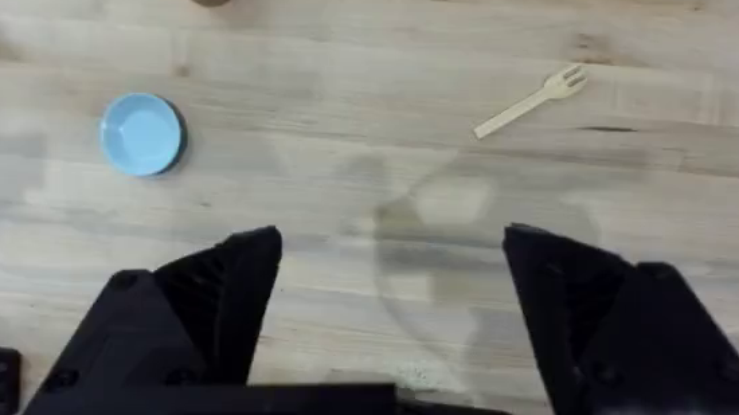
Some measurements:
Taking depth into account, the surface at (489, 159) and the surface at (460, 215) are 0.060 m apart.
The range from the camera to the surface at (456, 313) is 0.471 m.
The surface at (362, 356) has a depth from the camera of 0.482 m.
